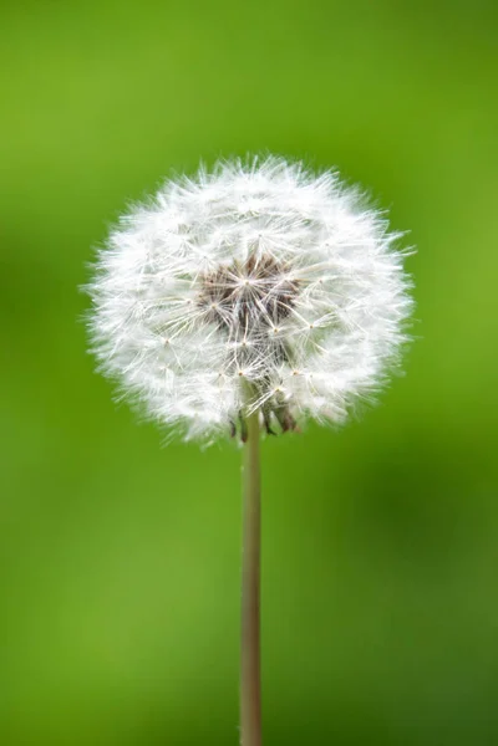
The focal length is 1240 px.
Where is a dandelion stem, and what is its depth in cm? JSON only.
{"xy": [250, 593], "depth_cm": 17.1}
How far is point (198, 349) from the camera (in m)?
0.19
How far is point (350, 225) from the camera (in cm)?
19.9
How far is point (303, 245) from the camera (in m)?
0.19
